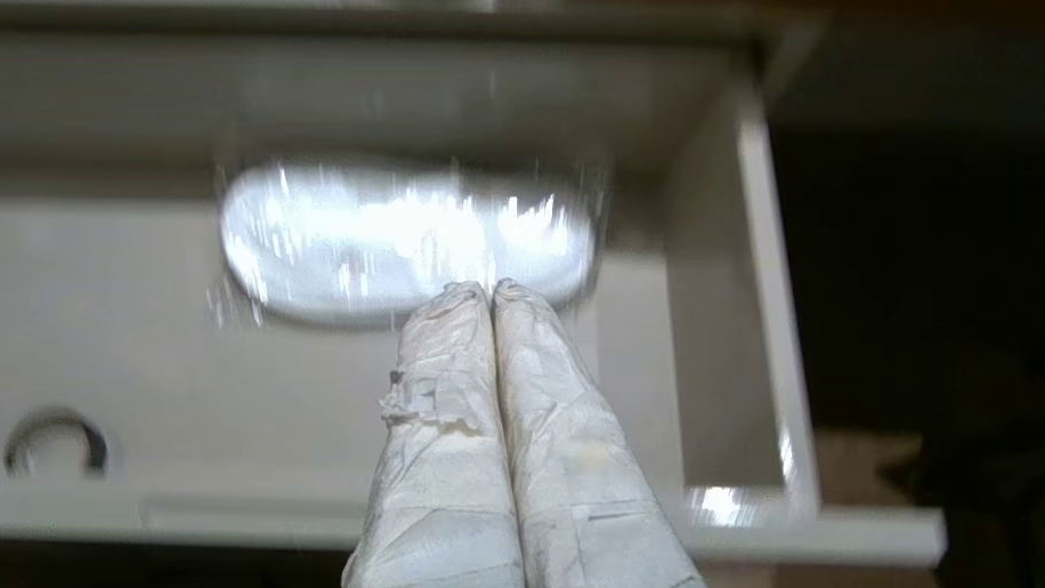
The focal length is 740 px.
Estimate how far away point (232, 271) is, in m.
0.55
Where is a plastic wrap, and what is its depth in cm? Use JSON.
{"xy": [354, 234], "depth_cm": 54.1}
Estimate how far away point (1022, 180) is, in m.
1.07
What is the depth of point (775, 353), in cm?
40.4
